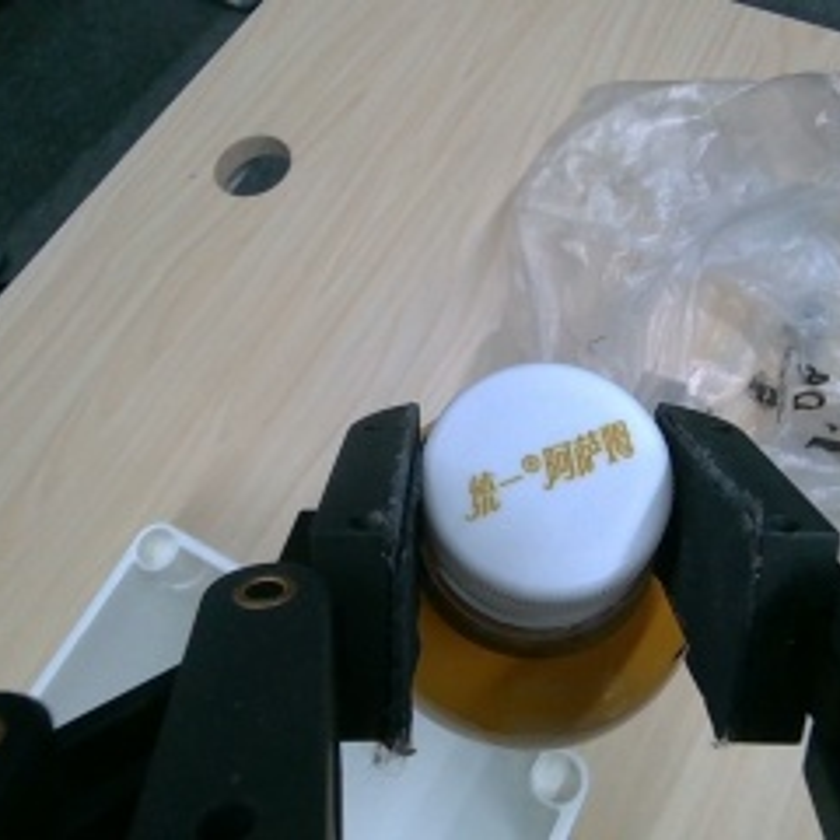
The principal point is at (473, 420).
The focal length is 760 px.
how far is the bottle from the camera along each axis (x right, y down, z forward)? give three numbers in cm.
=> (1.0, 2.7, 9.3)
